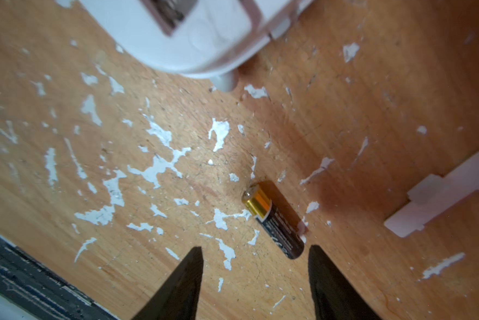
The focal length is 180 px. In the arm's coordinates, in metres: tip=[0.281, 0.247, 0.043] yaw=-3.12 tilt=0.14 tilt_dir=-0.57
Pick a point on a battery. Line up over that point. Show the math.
Battery: at (266, 212)
Where the gripper would land: (260, 230)
Gap right in the picture ≈ 0.003 m
Gap up in the picture ≈ 0.013 m
Picture right, in the arm's axes = (cos(yaw), sin(yaw)) = (cos(-3.12), sin(-3.12)) = (-1.000, -0.022)
Picture up, in the arm's axes = (-sin(yaw), cos(yaw)) = (0.022, -1.000)
Move = gap right * picture right + gap up * picture up = 0.003 * (-1.000, -0.022) + 0.013 * (0.022, -1.000) = (-0.003, -0.013) m
Goal = tip + move = (0.281, 0.247) + (-0.003, -0.013) = (0.278, 0.234) m
Length of the move = sqrt((-0.003)^2 + (-0.013)^2) = 0.013 m
Lined up before moving (within 0.02 m)? 0.013 < 0.02, so yes
